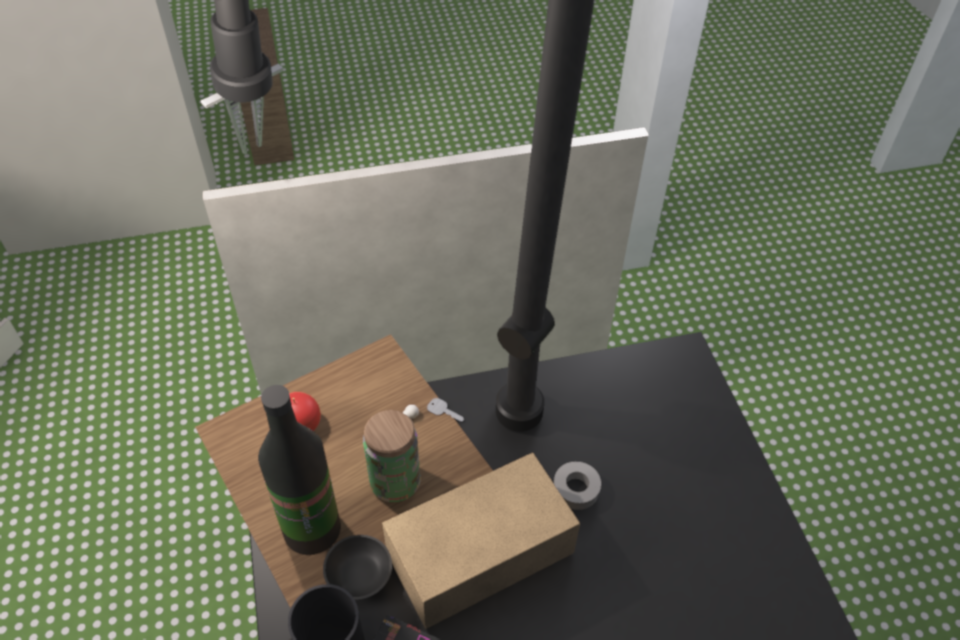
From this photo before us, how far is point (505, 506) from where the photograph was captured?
3.689 ft

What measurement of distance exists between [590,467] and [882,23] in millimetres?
2882

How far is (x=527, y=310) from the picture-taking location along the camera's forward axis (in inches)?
43.64

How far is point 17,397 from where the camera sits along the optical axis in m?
2.26

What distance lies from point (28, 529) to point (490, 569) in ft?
4.63

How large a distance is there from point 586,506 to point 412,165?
0.61 metres

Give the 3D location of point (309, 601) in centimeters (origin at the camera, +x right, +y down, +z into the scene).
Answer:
(-19.7, 32.6, 104.7)

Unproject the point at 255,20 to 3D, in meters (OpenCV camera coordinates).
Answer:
(-0.274, -0.365, 1.103)

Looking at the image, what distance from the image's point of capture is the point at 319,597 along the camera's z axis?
105.3cm

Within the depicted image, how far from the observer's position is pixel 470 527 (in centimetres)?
110.5

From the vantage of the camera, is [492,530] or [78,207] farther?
[78,207]

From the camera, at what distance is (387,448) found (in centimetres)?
112.3

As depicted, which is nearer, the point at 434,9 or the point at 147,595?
the point at 147,595

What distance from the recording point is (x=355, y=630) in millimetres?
1005

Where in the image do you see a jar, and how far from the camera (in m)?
(392, 455), 1.126 m

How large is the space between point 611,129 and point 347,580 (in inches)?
84.79

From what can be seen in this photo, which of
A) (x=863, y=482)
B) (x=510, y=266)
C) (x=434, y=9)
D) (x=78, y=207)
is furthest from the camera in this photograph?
(x=434, y=9)

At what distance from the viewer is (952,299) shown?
2511 mm
